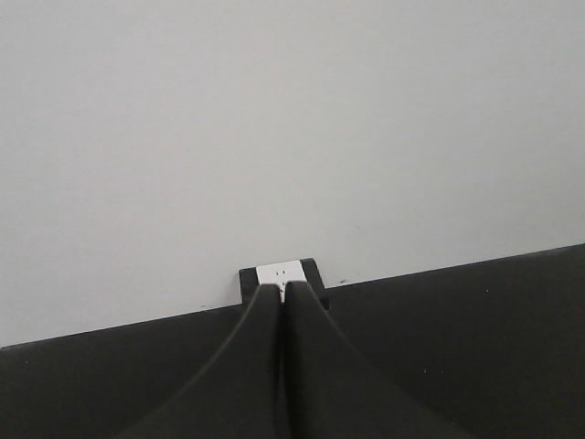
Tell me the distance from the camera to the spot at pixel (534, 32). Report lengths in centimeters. Around 86.0 cm.
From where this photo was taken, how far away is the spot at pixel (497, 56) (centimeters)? Around 85.6 cm.
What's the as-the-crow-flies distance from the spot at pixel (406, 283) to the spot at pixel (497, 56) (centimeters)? Around 46.6 cm.
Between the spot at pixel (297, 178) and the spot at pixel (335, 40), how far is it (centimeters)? Around 25.0 cm.
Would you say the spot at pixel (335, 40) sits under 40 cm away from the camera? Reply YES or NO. NO.
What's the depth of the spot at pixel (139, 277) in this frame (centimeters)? Around 81.2 cm.
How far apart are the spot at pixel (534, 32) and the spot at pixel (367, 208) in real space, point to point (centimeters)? Around 45.5 cm.
